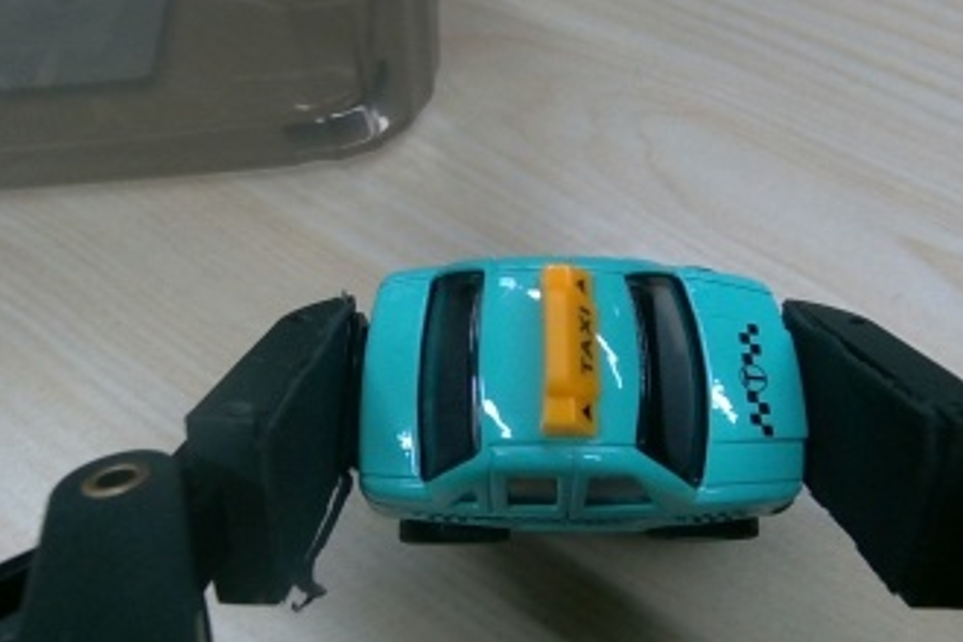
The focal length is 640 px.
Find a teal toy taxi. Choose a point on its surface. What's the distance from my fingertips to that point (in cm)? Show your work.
Where the fingertips would meet: pixel (562, 346), depth ≈ 11.2 cm
Teal toy taxi: pixel (582, 386), depth ≈ 7.5 cm
Ahead = object depth − fingertip depth = 7.5 − 11.2 = -3.7 cm
Right of the fingertips ≈ -0.1 cm
Down from the fingertips ≈ 0.2 cm
Distance = √(ahead² + right² + down²) = √((-3.7)² + (-0.1)² + 0.2²) = 3.7 cm
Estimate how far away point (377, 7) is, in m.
0.18
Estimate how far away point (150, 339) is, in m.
0.14
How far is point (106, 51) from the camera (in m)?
0.17
